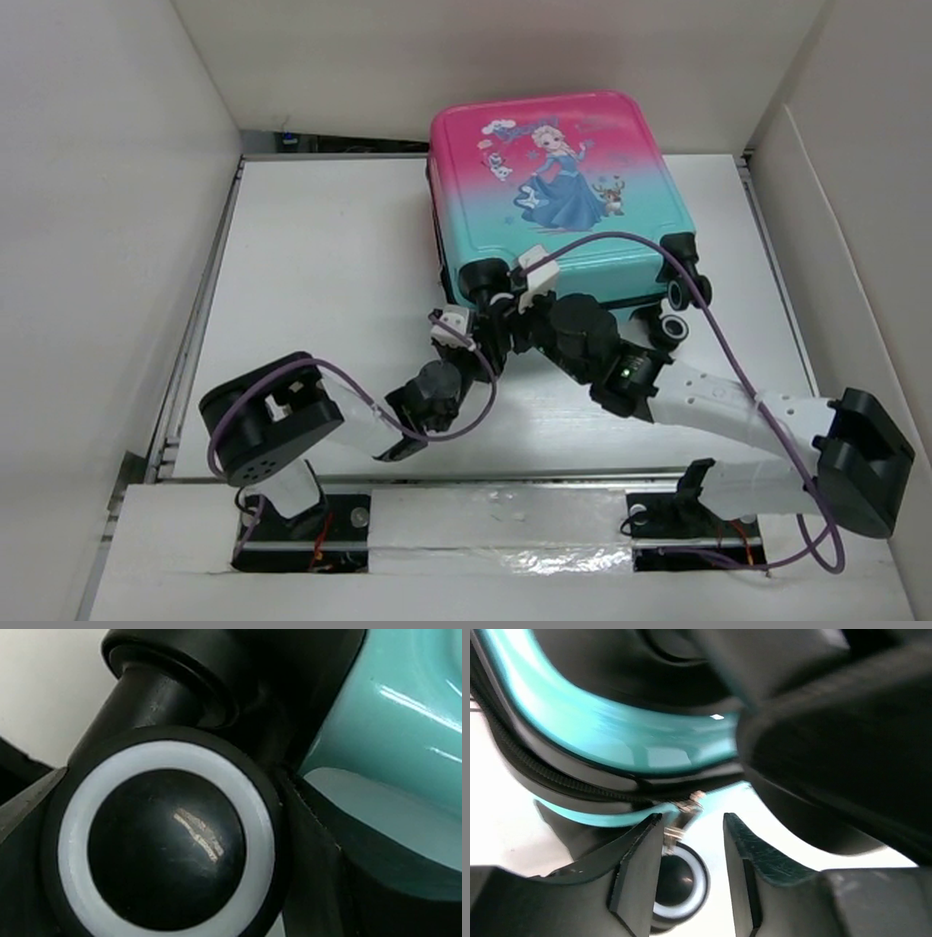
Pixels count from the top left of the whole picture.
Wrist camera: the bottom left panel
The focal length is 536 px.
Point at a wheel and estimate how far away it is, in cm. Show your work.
Location: (165, 847)
Edges: (41, 855), (287, 855)
Apparent span = 287 - 41 = 246 px
Physical span ≈ 5.2 cm
Depth = focal length · physical span / apparent span = 536 · 5.2 / 246 = 11.3 cm
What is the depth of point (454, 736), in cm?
13.3
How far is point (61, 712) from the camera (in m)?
0.37
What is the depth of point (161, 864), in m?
0.11
